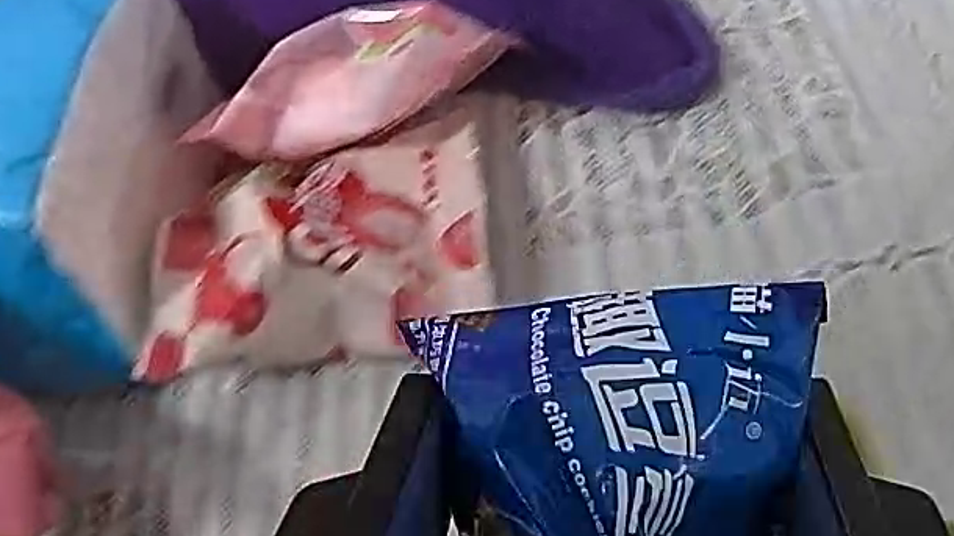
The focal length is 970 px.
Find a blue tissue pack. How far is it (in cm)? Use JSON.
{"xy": [0, 135], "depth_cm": 16.3}
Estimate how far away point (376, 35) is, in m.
0.20
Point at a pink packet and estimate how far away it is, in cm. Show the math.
Pixel: (357, 72)
Opposite edges: (318, 22), (374, 135)
Span in pixels = sqrt((374 - 318)**2 + (135 - 22)**2) = 126 px
Actual span ~ 2.8 cm
Distance from the camera = focal length * actual span / span in pixels = 970 * 2.8 / 126 = 21.6 cm
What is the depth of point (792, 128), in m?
0.21
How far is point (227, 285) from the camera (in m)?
0.18
